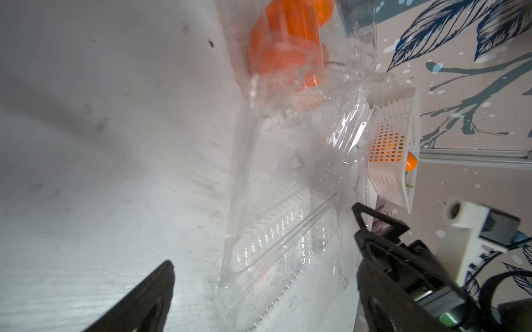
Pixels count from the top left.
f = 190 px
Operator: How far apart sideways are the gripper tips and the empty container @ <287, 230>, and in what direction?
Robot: 3.5 centimeters right
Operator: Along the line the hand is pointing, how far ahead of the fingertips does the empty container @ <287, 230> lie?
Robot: Approximately 15.1 centimeters
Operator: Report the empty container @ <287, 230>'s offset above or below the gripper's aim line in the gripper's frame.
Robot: 13.1 centimeters down
